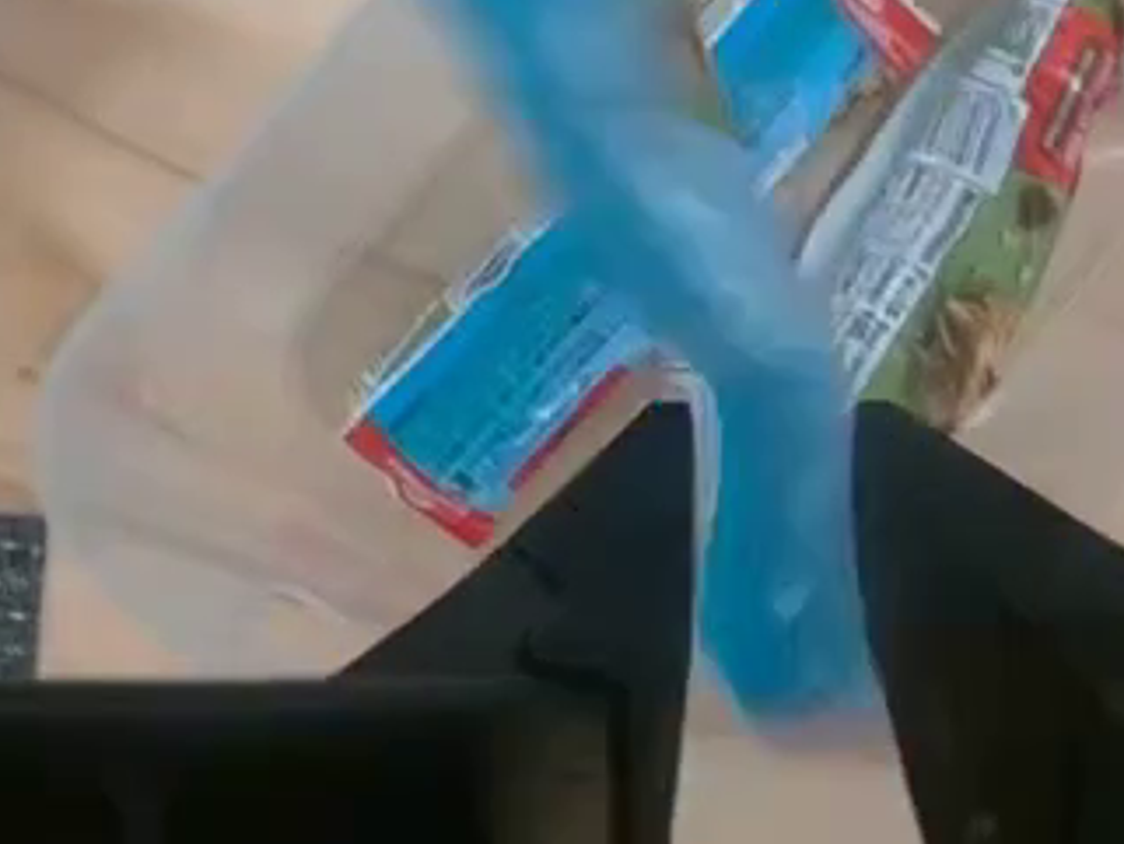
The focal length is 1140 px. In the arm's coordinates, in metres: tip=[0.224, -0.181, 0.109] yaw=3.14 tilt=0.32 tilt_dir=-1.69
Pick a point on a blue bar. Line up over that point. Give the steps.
Blue bar: pixel (632, 190)
Where the gripper would land: (696, 322)
Error right in the image ≈ -0.014 m
Error up in the image ≈ 0.026 m
Image right, in the arm's axes = (cos(yaw), sin(yaw)) = (cos(3.14), sin(3.14)) = (-1.000, 0.002)
Image up, in the arm's axes = (-sin(yaw), cos(yaw)) = (-0.002, -1.000)
Move = error right * image right + error up * image up = -0.014 * (-1.000, 0.002) + 0.026 * (-0.002, -1.000) = (0.014, -0.026) m
New position = tip + move = (0.224, -0.181) + (0.014, -0.026) = (0.238, -0.207) m
Distance to move = sqrt(0.014^2 + (-0.026)^2) = 0.030 m
Lined up before moving (within 0.02 m)? 0.030 >= 0.02, so no
